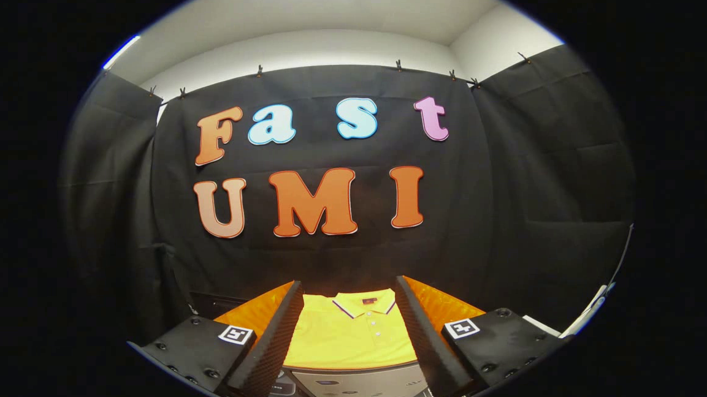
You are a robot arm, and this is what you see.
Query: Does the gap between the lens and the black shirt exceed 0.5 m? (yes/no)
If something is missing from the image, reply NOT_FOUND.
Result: NOT_FOUND
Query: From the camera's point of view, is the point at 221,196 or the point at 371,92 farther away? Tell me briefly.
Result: The point at 371,92, I'd say.
